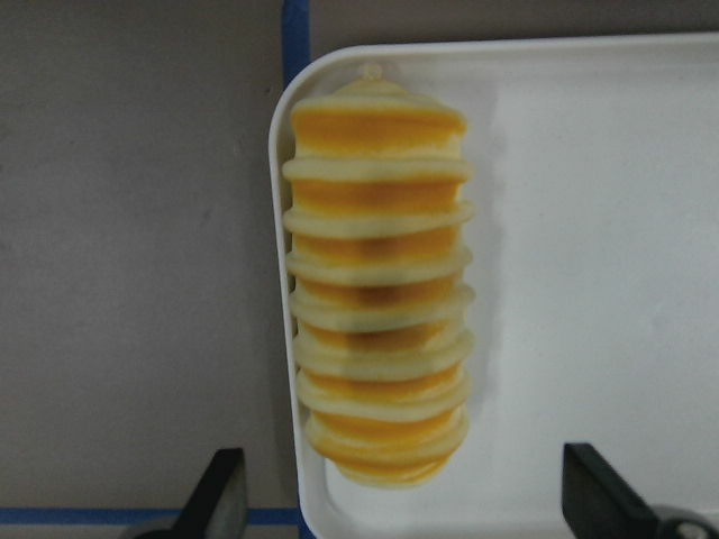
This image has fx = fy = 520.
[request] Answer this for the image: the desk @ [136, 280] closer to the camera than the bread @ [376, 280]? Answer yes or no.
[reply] No
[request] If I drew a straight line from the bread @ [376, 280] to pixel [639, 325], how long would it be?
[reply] Approx. 125 mm
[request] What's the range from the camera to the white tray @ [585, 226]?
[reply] Approx. 205 mm
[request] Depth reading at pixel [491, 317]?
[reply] Approx. 218 mm
